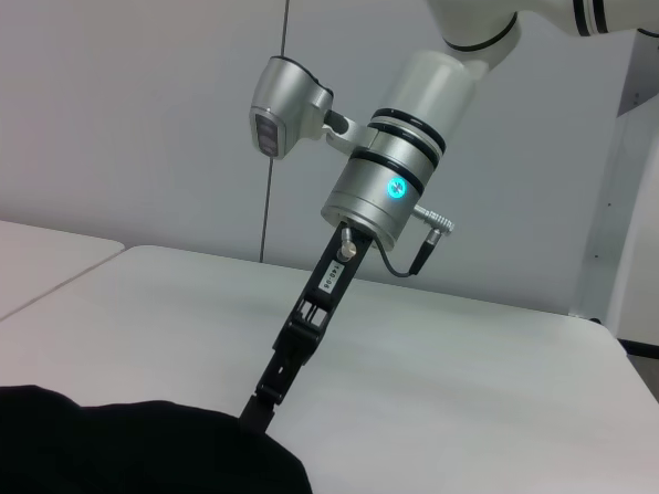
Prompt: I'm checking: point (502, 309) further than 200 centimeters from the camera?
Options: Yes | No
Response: No

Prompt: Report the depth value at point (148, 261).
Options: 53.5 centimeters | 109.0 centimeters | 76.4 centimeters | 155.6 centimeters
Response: 76.4 centimeters

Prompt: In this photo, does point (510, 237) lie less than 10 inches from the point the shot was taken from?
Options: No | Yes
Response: No

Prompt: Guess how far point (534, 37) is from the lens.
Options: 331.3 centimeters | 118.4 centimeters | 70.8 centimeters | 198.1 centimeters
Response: 70.8 centimeters

